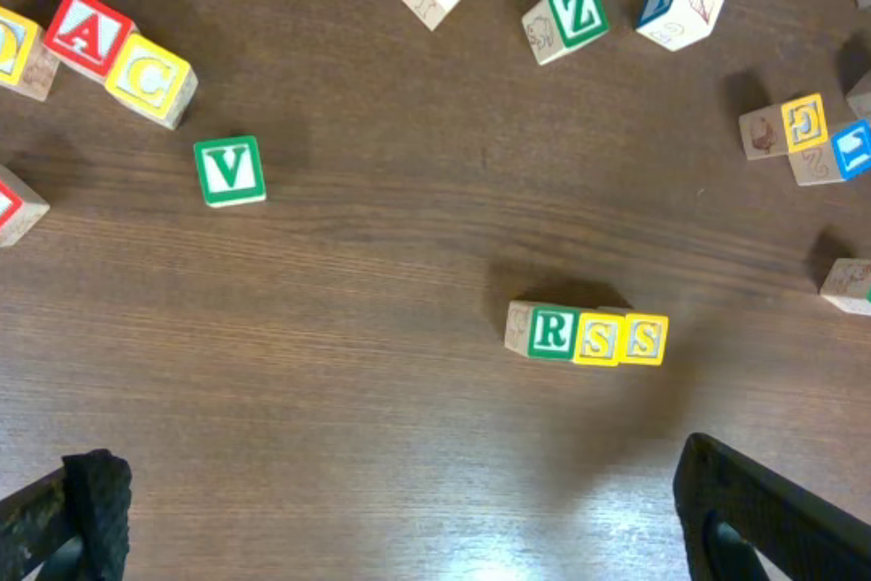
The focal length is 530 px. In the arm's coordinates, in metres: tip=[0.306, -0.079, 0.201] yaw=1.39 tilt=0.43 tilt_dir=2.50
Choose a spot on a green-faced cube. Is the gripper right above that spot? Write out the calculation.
Green-faced cube: pixel (226, 155)
Spot straight below the gripper: (311, 323)
Gap right in the picture ~ -0.043 m
Gap up in the picture ~ 0.088 m
Picture right, in the arm's axes = (cos(yaw), sin(yaw)) = (cos(1.39), sin(1.39)) = (0.180, 0.984)
Picture up, in the arm's axes = (-sin(yaw), cos(yaw)) = (-0.984, 0.180)
Move = gap right * picture right + gap up * picture up = -0.043 * (0.180, 0.984) + 0.088 * (-0.984, 0.180) = (-0.094, -0.026) m
New position = tip + move = (0.306, -0.079) + (-0.094, -0.026) = (0.212, -0.105) m
Distance to move = sqrt((-0.094)**2 + (-0.026)**2) = 0.098 m
Lined up (within 0.02 m)? 0.098 >= 0.02, so no
